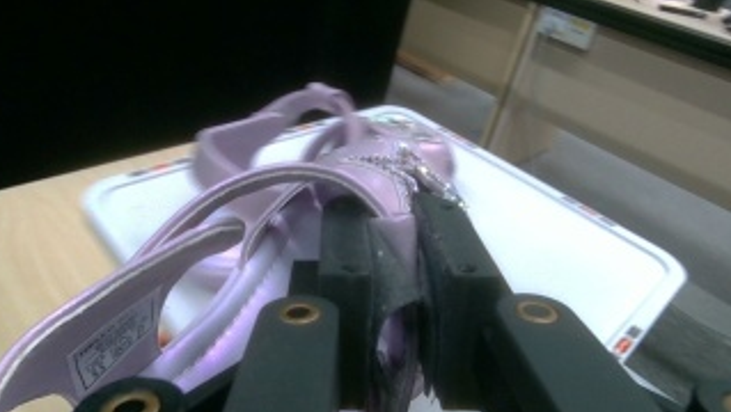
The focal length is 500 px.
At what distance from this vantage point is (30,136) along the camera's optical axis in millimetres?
1093

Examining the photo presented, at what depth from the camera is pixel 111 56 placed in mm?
1119

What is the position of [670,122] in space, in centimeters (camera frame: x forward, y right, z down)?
(141.5, 84.4, -23.3)

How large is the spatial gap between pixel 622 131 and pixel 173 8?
129.9 centimetres

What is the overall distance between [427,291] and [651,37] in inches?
44.49

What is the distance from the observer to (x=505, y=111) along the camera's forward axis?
1760mm

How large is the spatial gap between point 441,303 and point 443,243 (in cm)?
1.2

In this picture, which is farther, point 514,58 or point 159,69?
point 514,58

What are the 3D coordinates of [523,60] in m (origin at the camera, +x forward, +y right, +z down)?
(1.640, 0.513, -0.475)

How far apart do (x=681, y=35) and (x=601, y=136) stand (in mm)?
607

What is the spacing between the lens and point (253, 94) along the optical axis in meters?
1.48

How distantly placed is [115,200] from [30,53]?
0.98 meters

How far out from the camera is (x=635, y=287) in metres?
0.28

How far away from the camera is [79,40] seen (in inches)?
41.33

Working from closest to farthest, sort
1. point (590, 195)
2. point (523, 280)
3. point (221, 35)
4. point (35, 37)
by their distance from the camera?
point (523, 280) < point (35, 37) < point (221, 35) < point (590, 195)

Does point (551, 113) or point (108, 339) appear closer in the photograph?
point (108, 339)

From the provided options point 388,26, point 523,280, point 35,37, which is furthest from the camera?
point 388,26

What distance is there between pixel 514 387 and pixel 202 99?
1.42 metres

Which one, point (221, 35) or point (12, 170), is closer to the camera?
point (12, 170)

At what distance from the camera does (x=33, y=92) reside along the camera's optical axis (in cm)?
103.9

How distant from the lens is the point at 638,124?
1477 mm

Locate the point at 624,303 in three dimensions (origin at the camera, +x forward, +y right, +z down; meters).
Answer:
(0.265, 0.134, 0.051)

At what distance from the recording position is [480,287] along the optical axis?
0.254 feet
